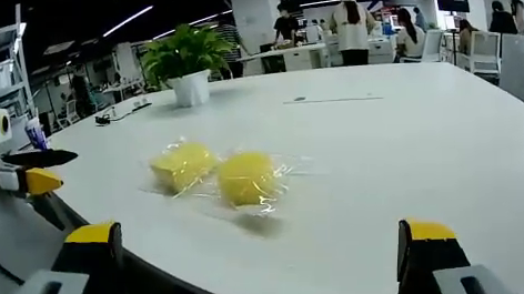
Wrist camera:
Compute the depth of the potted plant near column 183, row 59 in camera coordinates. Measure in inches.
32.3 inches
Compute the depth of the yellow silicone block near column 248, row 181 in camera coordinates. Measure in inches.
11.0 inches
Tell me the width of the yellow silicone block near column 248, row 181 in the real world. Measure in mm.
72 millimeters
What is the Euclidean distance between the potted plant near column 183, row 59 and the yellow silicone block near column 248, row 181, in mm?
677 millimeters
